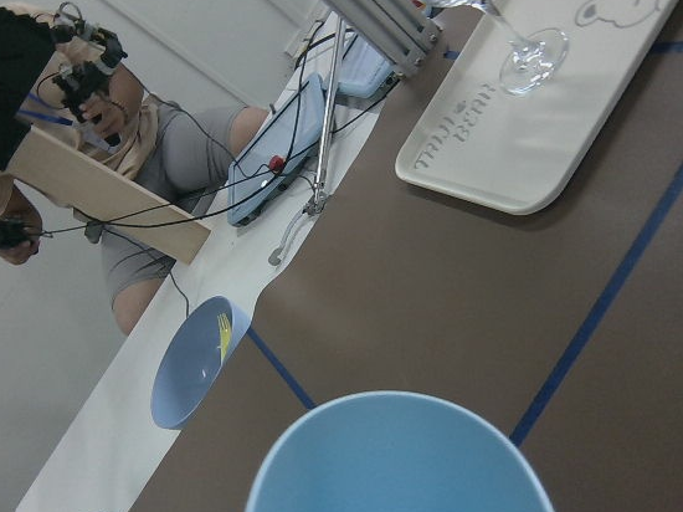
What depth would a depth sensor at the camera report for the spot at pixel column 252, row 283, in millimetres? Just the number.
=> 1001
Say which is nearer to the lens: the spot at pixel column 157, row 443 or the spot at pixel column 463, row 261.
=> spot at pixel column 463, row 261
which one closer to camera, the spot at pixel column 452, row 20 or the spot at pixel column 611, row 326?
=> spot at pixel column 611, row 326
What's the z-distance of the spot at pixel column 600, row 66 from the camera, in millimetres? Just the number.
=> 476
dist the spot at pixel column 600, row 66 to the spot at pixel column 252, row 283, in millimetres? Just the number.
=> 672
